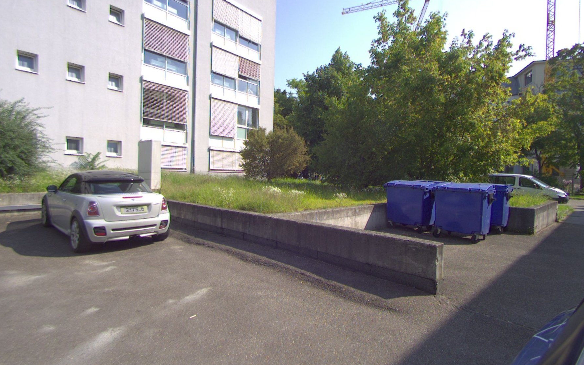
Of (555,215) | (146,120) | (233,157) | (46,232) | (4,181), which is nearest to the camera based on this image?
(46,232)

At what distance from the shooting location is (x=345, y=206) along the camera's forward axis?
311 inches

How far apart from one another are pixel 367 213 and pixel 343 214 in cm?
112

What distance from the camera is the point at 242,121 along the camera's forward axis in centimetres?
2218

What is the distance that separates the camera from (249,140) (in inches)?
728

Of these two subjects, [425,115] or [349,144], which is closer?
[425,115]

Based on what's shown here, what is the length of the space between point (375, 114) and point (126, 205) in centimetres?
1018

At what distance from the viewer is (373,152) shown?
14365 mm

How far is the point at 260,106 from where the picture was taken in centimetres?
2307

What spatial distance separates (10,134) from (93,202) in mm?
5373

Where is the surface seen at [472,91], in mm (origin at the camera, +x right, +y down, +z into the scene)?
(6941, -3368, 12718)

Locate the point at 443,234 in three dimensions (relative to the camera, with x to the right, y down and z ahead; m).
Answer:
(3.89, 1.28, 8.59)

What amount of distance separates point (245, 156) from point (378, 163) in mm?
7473

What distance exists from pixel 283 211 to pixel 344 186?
8.26 meters

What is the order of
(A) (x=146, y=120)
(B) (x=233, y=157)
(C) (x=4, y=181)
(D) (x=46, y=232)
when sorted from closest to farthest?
(D) (x=46, y=232) → (C) (x=4, y=181) → (A) (x=146, y=120) → (B) (x=233, y=157)

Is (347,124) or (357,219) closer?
(357,219)

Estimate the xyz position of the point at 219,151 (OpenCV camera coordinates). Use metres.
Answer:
(-4.56, -1.87, 20.31)

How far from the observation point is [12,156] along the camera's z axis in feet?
26.8

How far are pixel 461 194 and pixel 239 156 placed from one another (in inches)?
621

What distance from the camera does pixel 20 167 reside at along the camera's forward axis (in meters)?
8.75

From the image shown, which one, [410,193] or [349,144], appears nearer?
[410,193]

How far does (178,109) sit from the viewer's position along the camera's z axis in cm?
1848

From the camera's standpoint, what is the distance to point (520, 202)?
32.8 ft
